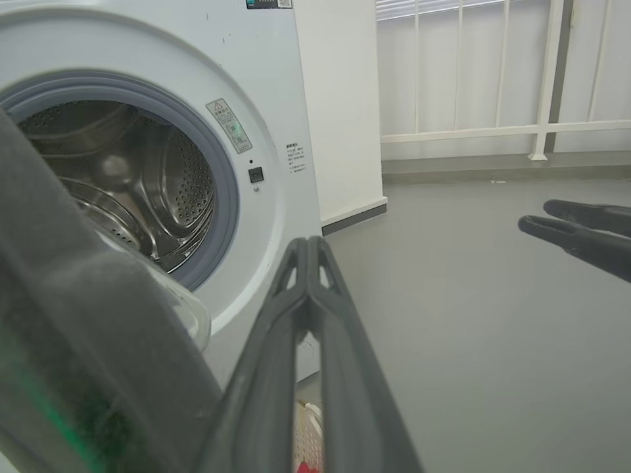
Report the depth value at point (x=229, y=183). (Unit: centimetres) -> About 48.9cm
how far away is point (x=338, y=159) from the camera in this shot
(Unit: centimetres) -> About 126.4cm
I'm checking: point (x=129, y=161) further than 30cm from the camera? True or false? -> True
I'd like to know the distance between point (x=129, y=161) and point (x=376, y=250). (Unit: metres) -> About 0.828m
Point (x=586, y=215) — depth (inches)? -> About 8.7in
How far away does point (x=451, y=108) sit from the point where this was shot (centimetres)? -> About 173.5cm
